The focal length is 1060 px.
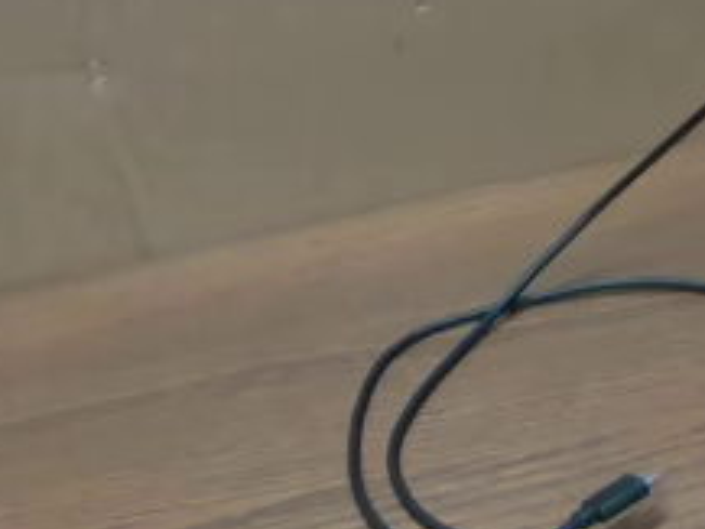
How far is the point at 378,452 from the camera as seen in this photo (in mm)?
423

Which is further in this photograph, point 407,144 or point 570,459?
point 407,144

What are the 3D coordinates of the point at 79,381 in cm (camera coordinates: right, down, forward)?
(-13.7, 5.9, 53.7)

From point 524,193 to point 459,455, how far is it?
23.5 cm

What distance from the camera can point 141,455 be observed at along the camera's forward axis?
0.464 metres

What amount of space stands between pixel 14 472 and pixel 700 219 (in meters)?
0.351

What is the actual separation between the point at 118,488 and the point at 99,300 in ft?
0.638

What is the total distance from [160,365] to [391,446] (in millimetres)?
159

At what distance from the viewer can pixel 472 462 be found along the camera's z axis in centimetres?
40.5

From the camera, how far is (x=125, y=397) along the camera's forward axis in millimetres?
513

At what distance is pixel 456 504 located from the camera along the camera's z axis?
38.6 cm

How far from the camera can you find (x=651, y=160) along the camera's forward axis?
0.560m

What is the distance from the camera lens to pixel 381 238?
60.0 cm

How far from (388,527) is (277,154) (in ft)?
0.980

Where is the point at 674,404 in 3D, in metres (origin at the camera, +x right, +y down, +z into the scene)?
(0.125, 0.054, 0.404)

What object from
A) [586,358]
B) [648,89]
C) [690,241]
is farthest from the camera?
[648,89]

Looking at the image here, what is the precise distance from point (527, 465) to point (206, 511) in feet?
0.418

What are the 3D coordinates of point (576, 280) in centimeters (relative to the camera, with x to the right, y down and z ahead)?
(10.8, 0.8, 50.6)

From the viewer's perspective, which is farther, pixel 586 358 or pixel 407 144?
pixel 407 144

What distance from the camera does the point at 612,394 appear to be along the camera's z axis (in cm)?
42.1

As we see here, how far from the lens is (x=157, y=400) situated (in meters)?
0.502

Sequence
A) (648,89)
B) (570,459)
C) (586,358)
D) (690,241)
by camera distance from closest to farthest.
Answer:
(570,459) → (586,358) → (690,241) → (648,89)

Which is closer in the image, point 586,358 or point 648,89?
point 586,358
